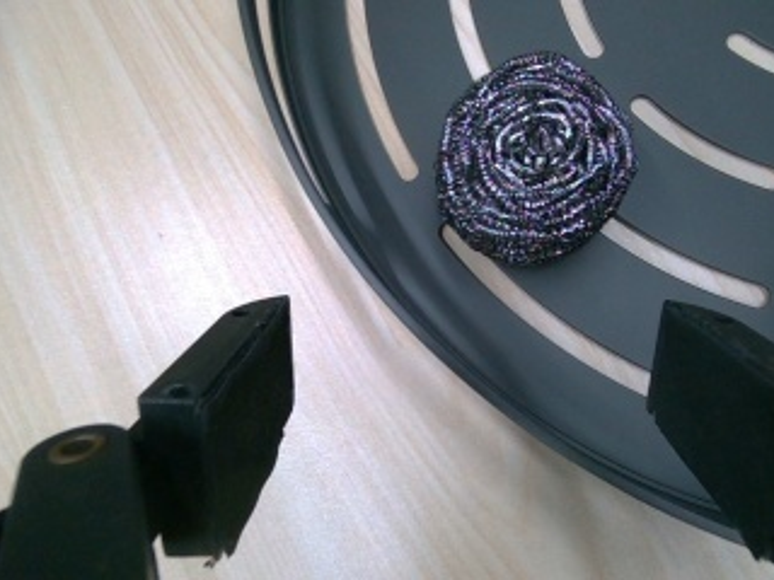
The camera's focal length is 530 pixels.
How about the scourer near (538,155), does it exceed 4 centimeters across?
Yes
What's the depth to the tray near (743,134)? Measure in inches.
About 7.1 inches
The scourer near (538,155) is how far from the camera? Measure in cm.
About 14.6 centimeters
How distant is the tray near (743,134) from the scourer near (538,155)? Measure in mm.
About 86 millimeters
